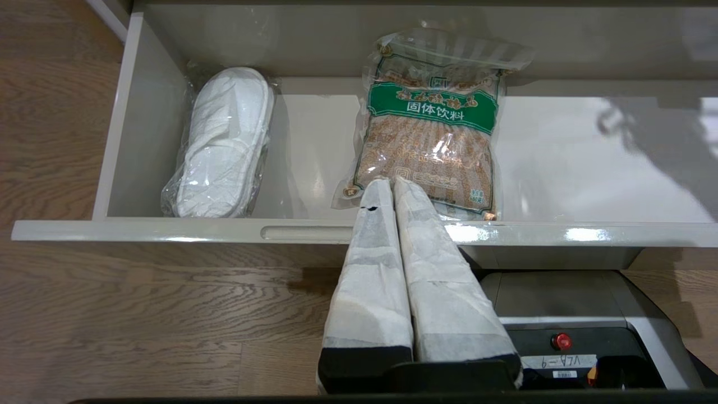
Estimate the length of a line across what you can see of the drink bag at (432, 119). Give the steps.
Physical size ~ 19.1 cm
Endpoints: (364, 106), (493, 131)
Size in the image = sqrt((493 - 364)**2 + (131 - 106)**2) = 131 px
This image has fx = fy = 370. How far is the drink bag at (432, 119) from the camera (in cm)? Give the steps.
Distance from the camera = focal length * physical size / size in the image = 370 * 19.1 / 131 = 53.9 cm
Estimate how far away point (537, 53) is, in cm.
52.3
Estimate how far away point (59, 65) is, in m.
1.06
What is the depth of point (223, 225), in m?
0.32
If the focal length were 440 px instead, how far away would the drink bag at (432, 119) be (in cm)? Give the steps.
Distance from the camera = focal length * physical size / size in the image = 440 * 19.1 / 131 = 64.2 cm
